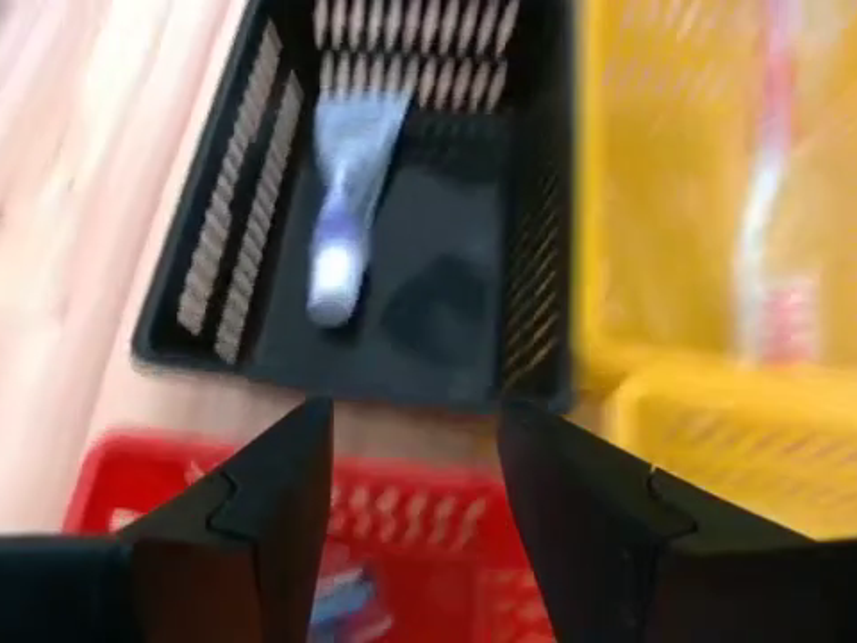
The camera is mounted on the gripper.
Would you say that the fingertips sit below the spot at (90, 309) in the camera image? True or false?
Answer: True.
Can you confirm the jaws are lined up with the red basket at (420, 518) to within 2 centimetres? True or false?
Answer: False.
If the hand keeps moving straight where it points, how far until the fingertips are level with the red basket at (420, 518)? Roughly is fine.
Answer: 1 inch.
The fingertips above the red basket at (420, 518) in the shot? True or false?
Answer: True.
